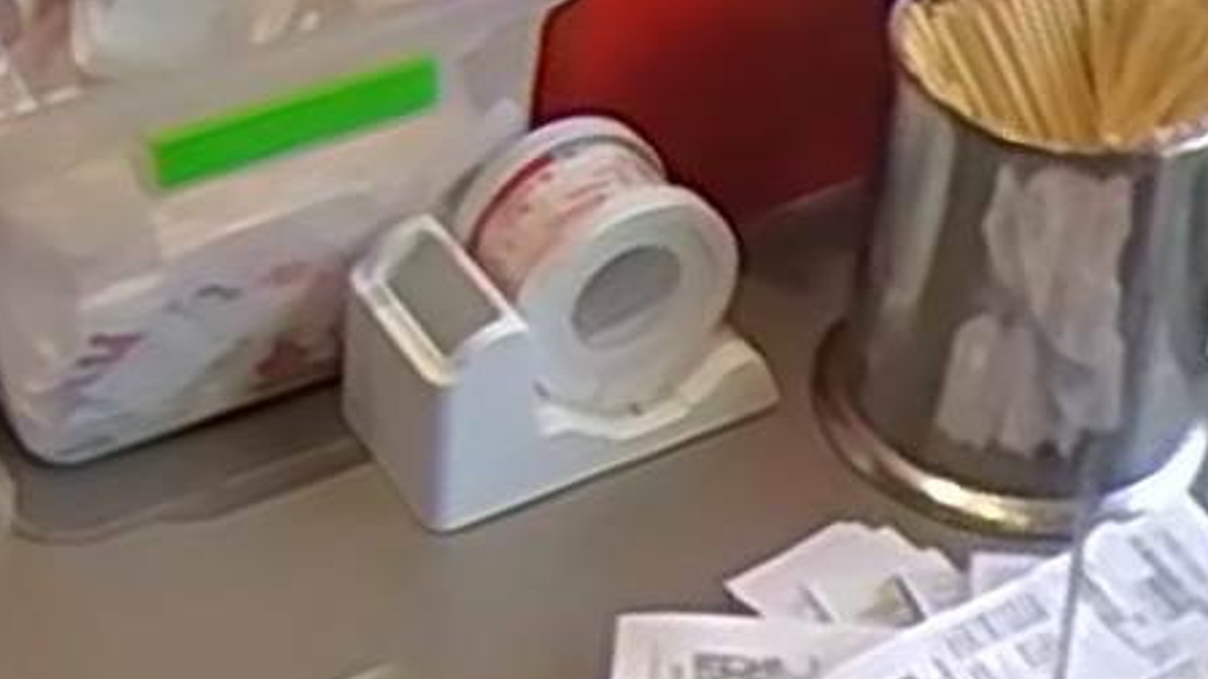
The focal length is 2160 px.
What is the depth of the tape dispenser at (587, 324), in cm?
82.4
